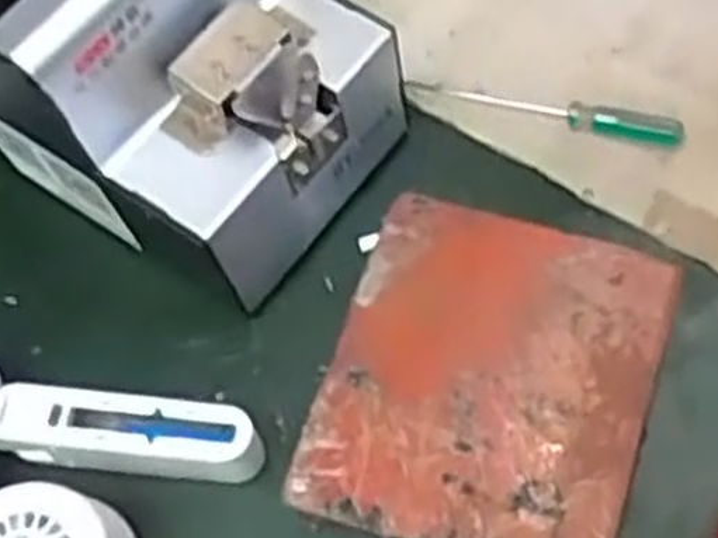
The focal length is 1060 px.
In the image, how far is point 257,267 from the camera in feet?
1.55

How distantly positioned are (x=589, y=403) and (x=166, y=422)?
0.559 ft

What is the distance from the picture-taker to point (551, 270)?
44.5 cm

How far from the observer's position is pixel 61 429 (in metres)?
0.45

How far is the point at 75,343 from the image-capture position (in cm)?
51.5

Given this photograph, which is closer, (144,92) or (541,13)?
(144,92)

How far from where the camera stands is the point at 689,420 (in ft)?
1.48

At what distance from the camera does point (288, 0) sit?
0.47 m

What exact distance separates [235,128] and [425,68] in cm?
14.1

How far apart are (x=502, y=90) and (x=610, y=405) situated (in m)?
0.19

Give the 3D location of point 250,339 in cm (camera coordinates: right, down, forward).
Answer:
(-4.8, 3.3, 50.2)

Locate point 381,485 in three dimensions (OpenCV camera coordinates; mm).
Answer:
(9, 85, 416)

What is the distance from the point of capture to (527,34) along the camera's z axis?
557mm

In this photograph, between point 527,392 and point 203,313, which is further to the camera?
point 203,313

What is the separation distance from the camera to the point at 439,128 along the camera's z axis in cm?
53.1

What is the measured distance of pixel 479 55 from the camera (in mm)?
554

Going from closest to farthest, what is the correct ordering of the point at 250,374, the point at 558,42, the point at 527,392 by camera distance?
the point at 527,392 < the point at 250,374 < the point at 558,42

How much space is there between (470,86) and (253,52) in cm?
14.3

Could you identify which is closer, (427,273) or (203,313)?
(427,273)

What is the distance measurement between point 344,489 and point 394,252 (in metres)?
0.10

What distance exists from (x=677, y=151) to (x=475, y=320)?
5.72 inches

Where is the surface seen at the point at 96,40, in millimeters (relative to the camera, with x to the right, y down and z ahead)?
(-92, -82, 412)

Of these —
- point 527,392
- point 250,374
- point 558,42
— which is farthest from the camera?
point 558,42
